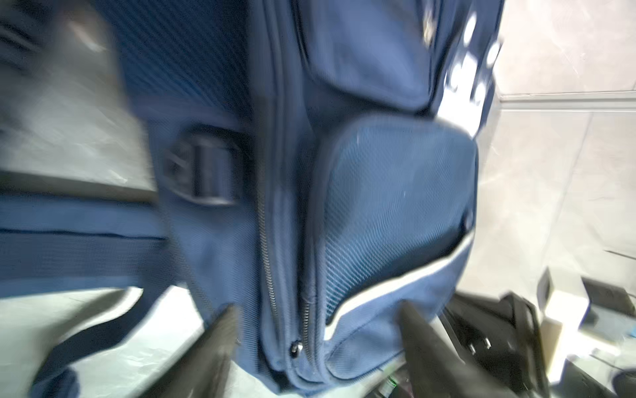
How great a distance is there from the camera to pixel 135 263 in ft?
0.500

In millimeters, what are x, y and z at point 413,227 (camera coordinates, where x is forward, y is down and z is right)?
(152, 23, 66)

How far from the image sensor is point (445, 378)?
6.5 centimetres

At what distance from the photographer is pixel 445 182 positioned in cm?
16.9

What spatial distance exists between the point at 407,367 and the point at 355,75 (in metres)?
0.122

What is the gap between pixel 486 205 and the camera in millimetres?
710

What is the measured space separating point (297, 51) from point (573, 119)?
2.854ft

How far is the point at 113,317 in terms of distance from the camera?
6.25 inches

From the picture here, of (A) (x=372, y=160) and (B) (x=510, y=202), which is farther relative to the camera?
(B) (x=510, y=202)

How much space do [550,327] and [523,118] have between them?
69.7 cm

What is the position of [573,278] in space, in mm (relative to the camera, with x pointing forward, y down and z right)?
(186, 69, 215)

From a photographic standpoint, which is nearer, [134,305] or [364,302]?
[364,302]

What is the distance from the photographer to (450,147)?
166 mm

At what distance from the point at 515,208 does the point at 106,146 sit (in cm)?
89.8

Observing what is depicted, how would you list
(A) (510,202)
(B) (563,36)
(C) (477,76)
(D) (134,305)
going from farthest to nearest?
(A) (510,202)
(B) (563,36)
(C) (477,76)
(D) (134,305)

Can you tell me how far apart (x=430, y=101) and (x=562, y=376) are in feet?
0.832

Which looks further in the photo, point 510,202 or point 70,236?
point 510,202

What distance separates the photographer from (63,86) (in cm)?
12.1

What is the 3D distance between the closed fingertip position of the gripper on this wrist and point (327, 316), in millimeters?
22

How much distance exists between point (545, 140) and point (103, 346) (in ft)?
3.137

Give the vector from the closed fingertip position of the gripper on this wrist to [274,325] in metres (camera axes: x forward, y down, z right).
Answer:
(0.023, 0.015, -0.022)

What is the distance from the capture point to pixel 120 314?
16.1 cm

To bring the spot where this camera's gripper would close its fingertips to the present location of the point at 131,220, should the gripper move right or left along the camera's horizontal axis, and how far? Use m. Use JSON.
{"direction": "left", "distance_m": 0.124}

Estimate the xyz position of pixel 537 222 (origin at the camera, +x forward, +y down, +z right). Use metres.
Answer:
(0.629, 0.084, 0.625)

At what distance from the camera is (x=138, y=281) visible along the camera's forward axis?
0.155m

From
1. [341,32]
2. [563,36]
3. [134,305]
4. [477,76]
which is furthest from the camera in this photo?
[563,36]

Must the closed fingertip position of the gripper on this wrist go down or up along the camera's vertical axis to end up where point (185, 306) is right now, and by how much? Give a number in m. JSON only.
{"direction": "down", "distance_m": 0.042}
